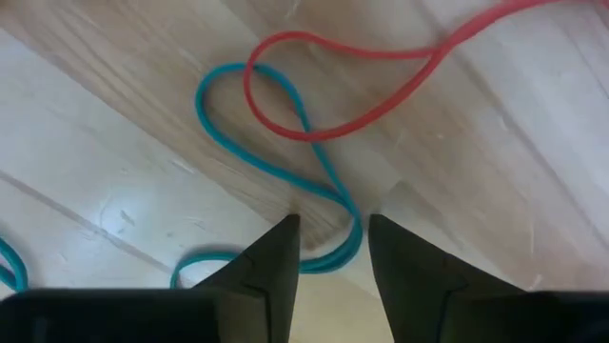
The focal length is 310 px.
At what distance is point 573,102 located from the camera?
8.8 centimetres

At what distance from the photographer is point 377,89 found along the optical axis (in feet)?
0.282

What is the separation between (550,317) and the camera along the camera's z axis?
0.121 ft

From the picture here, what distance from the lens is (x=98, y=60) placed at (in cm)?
8.2

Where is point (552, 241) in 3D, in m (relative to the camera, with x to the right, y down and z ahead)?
(0.091, 0.025, 0.113)

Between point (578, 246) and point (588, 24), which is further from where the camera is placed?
point (578, 246)

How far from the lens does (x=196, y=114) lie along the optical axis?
0.089m

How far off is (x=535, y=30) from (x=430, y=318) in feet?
0.251

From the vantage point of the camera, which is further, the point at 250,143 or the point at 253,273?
the point at 250,143

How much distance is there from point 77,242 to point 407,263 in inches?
4.49

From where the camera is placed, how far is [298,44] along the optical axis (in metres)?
0.080

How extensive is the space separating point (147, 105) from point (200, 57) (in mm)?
21

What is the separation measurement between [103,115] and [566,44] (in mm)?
129

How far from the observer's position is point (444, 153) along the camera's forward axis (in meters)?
0.096

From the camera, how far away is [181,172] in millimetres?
98

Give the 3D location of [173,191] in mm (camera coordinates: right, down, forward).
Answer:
(-43, 6, 101)

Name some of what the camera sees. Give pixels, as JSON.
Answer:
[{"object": "red band", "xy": [382, 90]}, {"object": "teal band", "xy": [324, 176]}]

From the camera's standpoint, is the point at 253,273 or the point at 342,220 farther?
the point at 342,220
